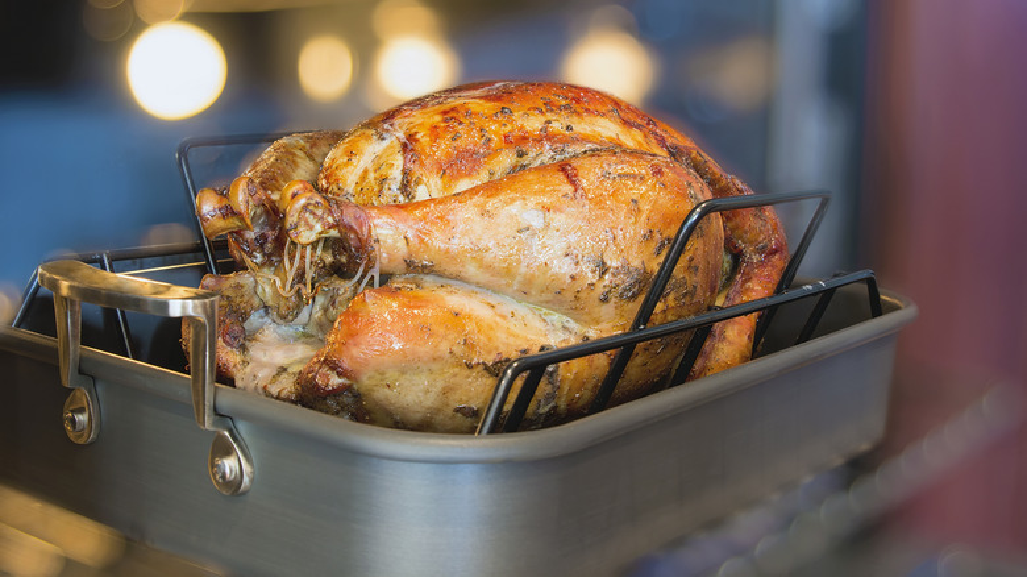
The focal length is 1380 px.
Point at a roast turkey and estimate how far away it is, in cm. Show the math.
Position in the image: (473, 256)
Endpoints: (204, 282), (778, 224)
Apparent size = sqrt((778 - 204)^2 + (282 - 224)^2) = 577 px
Actual size: about 32.0 cm
Depth = focal length * actual size / apparent size = 1380 * 32.0 / 577 = 76.5 cm
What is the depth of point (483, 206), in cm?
74.5
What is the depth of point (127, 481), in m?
0.715
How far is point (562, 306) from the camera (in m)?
0.760
